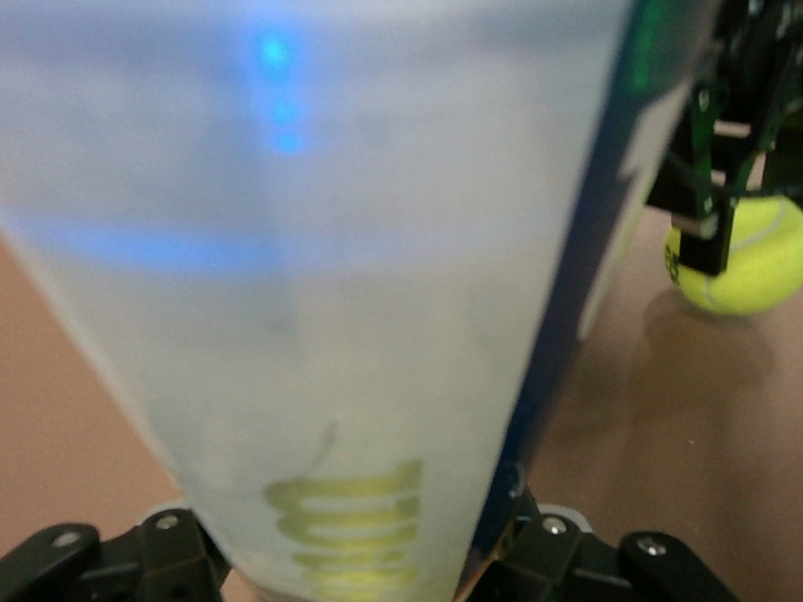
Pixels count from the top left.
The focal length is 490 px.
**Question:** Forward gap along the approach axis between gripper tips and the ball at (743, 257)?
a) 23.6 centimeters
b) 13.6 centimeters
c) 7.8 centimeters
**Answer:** c

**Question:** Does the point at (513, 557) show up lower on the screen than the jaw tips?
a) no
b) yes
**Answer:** b

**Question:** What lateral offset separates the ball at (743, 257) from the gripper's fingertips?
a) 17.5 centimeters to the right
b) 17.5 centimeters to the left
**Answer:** a

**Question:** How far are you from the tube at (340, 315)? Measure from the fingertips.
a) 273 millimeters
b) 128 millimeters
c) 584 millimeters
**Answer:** b

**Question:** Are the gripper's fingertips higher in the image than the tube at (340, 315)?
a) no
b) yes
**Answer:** a

